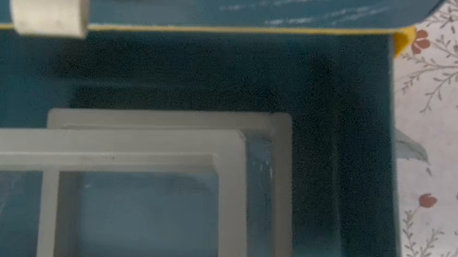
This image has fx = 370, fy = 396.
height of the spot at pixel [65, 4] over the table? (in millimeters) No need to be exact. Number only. 119
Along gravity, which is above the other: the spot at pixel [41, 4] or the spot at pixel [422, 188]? spot at pixel [41, 4]
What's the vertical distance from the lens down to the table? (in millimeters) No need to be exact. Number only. 184
